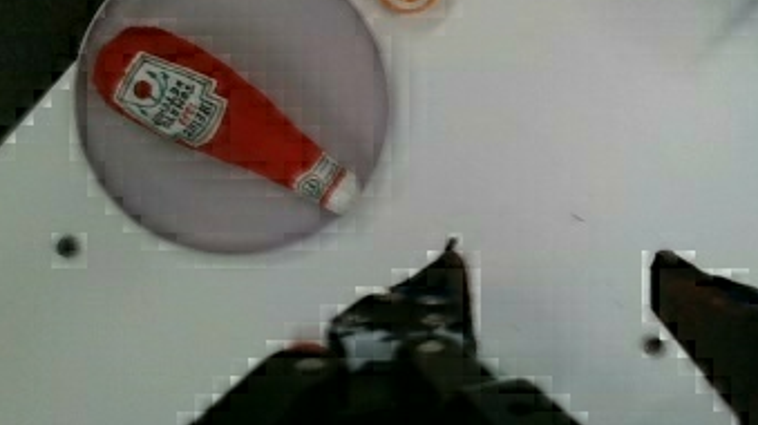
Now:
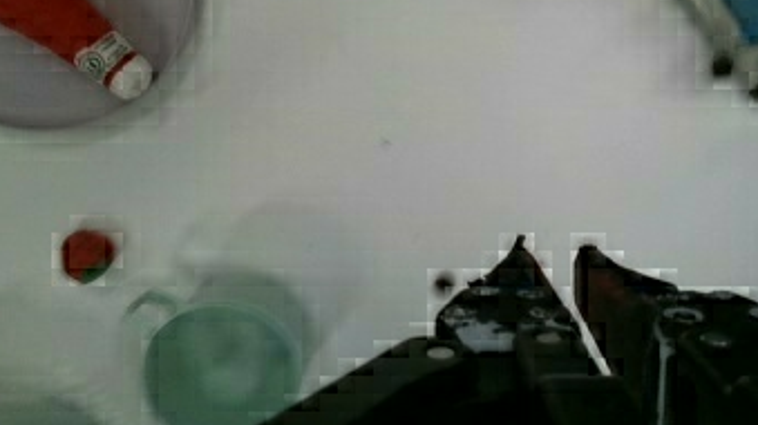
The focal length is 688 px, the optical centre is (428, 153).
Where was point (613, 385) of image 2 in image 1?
on the gripper
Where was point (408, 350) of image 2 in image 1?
on the gripper
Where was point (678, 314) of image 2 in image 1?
on the gripper
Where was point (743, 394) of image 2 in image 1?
on the gripper
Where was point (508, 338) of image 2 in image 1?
on the gripper
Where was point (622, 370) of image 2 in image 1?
on the gripper
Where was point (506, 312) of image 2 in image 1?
on the gripper
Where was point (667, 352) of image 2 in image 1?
on the gripper
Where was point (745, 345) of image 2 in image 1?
on the gripper
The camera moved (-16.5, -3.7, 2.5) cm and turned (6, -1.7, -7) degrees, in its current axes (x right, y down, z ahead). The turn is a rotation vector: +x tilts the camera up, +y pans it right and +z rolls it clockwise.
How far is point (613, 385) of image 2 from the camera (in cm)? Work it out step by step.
Same point in image 1: it moves with the camera, so can't triangulate
Estimated depth ≈ 8.9 cm
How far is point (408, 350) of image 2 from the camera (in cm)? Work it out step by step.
Same point in image 1: it moves with the camera, so can't triangulate
Estimated depth ≈ 10.8 cm
